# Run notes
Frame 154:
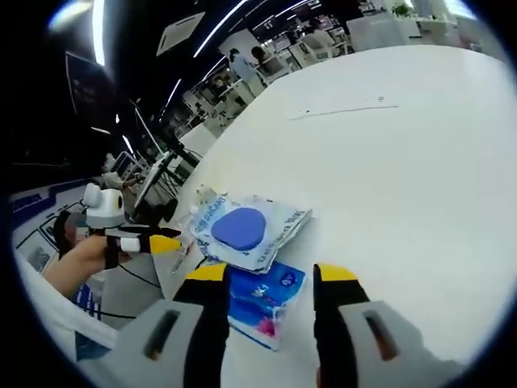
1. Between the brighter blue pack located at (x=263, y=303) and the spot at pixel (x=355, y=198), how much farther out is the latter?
approximately 49 millimeters
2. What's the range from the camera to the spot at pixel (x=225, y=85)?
approximately 4451 millimeters
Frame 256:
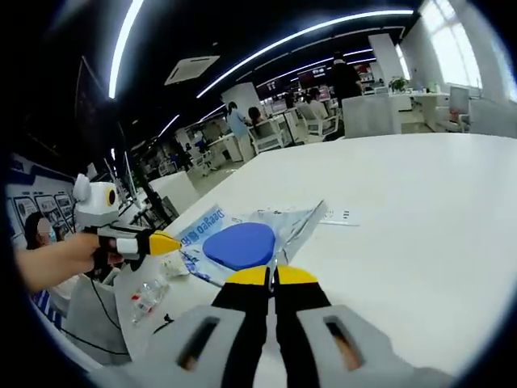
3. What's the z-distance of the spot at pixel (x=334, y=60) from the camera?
approximately 1826 millimeters
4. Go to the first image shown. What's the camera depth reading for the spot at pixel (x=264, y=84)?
approximately 3187 millimeters
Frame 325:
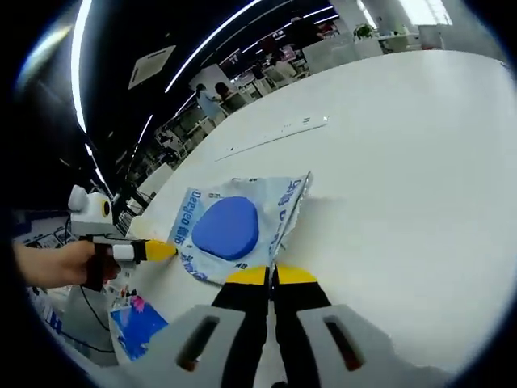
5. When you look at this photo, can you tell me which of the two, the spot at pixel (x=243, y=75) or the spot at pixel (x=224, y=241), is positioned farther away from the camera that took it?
the spot at pixel (x=243, y=75)
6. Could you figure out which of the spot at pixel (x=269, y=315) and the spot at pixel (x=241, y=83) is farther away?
the spot at pixel (x=241, y=83)
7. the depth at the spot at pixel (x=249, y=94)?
approximately 3298 millimeters
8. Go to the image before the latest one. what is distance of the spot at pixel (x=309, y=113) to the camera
approximately 2447 millimeters
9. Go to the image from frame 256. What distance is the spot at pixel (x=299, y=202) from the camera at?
approximately 482 millimeters
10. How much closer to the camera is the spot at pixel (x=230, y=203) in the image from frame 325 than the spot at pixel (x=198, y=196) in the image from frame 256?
2003 millimeters
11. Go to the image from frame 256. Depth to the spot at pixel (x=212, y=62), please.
approximately 2612 millimeters
